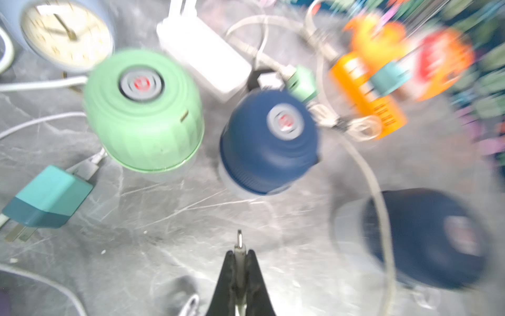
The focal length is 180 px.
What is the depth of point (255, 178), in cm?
15.0
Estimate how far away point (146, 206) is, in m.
0.20
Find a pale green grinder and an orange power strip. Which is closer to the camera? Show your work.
Pale green grinder: pixel (142, 103), depth ≈ 11.7 cm
Orange power strip: pixel (349, 75), depth ≈ 32.8 cm
Compare the depths: 11.7 < 32.8
Closer: pale green grinder
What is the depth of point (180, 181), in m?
0.21
